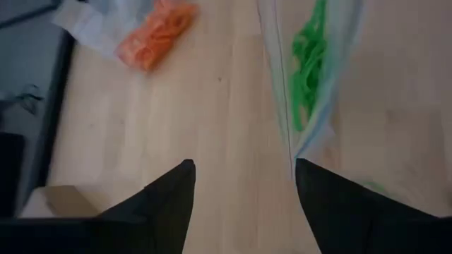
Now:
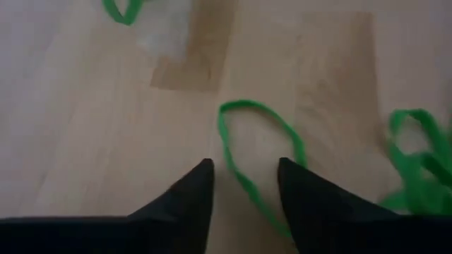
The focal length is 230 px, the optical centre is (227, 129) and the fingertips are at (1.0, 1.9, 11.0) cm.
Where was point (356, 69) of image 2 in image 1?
[431, 159]
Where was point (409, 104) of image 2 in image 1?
out of view
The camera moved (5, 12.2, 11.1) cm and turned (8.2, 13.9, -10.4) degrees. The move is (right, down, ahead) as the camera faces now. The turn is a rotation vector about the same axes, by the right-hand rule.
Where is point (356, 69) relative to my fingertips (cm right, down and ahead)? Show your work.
Match in image 1: (431, 159)
Lens distortion: small
Without the rotation = (431, 159) rotated by (-8.2, -13.9, 10.4) degrees = (343, 214)
Disparity in y = 214 - 69 = 145 px
Pixels from centre = 214 - 129 = 85 px
Depth = (focal length * move down - pixels from centre * move ahead) / disparity = (230 * 12.2 - 85 * 11.1) / 145 = (2806 - 943.5) / 145 = 1862.5 / 145 = 12.8 cm
Right of the camera = (x - centre x) * depth / focal length = (356 - 227) * 12.8 / 230 = 7.2 cm
Down from the camera = (y - centre y) * depth / focal length = (69 - 129) * 12.8 / 230 = -3.3 cm
From the fingertips = (right, down, depth) - fingertips = (7.2, -3.3, 12.8) - (1.0, 1.9, 11.0) = (6.2, -5.2, 1.8) cm
Would closing now pinch that exact spot? no
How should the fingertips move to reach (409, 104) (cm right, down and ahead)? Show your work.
Match in image 1: out of view, so can't triangulate
Depth by eye ~ 11.6 cm
Right of the camera = (x - centre x) * depth / focal length = (409 - 227) * 11.6 / 230 = 9.2 cm
Down from the camera = (y - centre y) * depth / focal length = (104 - 129) * 11.6 / 230 = -1.3 cm
From the fingertips = (right, down, depth) - fingertips = (9.2, -1.3, 11.6) - (1.0, 1.9, 11.0) = (8.2, -3.2, 0.6) cm
Would closing now pinch that exact spot? no
